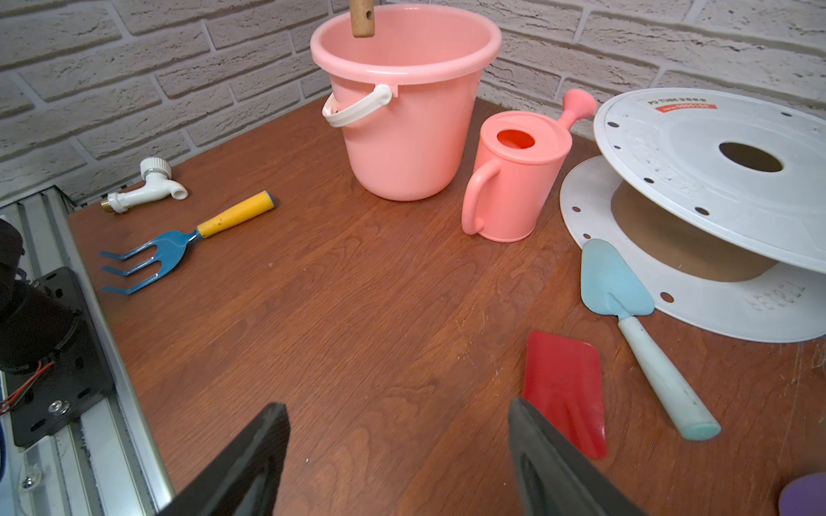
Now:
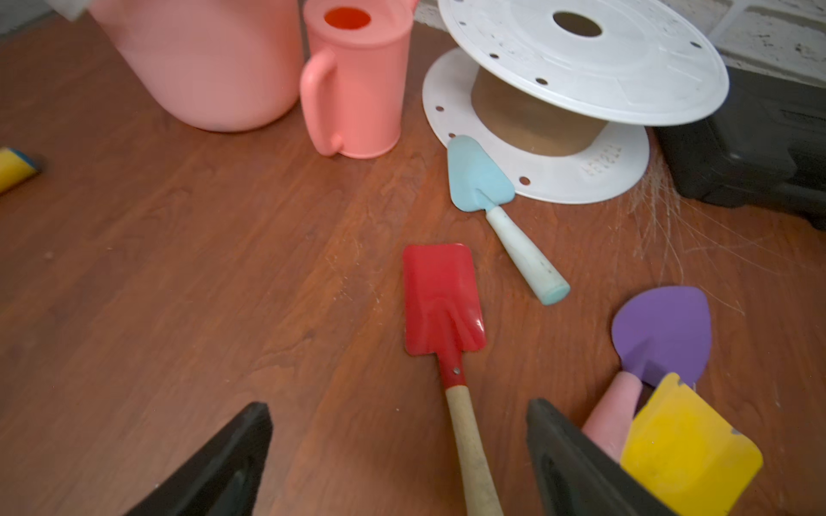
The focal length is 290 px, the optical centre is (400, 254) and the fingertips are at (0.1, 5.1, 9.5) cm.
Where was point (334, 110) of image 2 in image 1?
[486, 202]
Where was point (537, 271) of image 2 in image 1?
[677, 398]
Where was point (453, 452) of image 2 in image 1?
out of view
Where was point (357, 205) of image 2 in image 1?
[487, 281]
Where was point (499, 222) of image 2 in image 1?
[633, 333]
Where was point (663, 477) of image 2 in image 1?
out of view
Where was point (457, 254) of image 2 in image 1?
[583, 353]
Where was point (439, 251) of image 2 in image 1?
[565, 345]
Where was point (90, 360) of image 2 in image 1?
[282, 346]
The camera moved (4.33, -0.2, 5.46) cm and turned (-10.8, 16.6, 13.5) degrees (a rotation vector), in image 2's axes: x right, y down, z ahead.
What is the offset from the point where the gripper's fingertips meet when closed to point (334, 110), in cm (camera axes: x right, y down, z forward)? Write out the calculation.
Match in image 1: (486, 202)
Lens distortion: small
Corrected for the turn = (486, 202) rotated by (10.8, -16.6, -13.5) degrees = (381, 137)
Shift in x = 381 - 334 = 47 px
Pixels from centre = 381 - 400 = -19 px
Depth = (focal length · move right - pixels from centre · move ahead) / shift = (290 · 4.33 - (-19) · 5.46) / 47 = (1255.7 - (-103.74)) / 47 = 1359.44 / 47 = 28.9 cm
Right of the camera ≈ -6.6 cm
Down from the camera ≈ -13.4 cm
Offset = (right, down, depth) - fingertips = (-6.6, -13.4, 28.9) - (0.1, 5.1, 9.5) = (-6.7, -18.5, 19.4) cm
Would closing now pinch that exact spot? no
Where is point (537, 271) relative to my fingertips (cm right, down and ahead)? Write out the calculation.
Match in image 1: (677, 398)
Lens distortion: small
Corrected for the turn = (677, 398) rotated by (10.8, -16.6, -13.5) degrees = (554, 272)
Shift in x = 554 - 537 = 17 px
Pixels from centre = 554 - 400 = 154 px
Depth = (focal length · move right - pixels from centre · move ahead) / shift = (290 · 4.33 - 154 · 5.46) / 17 = (1255.7 - 840.84) / 17 = 414.86 / 17 = 24.4 cm
Right of the camera = (x - centre x) · depth / focal length = (537 - 400) · 24.4 / 290 = 11.5 cm
Down from the camera = (y - centre y) · depth / focal length = (271 - 254) · 24.4 / 290 = 1.4 cm
Offset = (right, down, depth) - fingertips = (11.5, 1.4, 24.4) - (0.1, 5.1, 9.5) = (11.4, -3.7, 14.9) cm
Would closing now pinch that exact spot? no
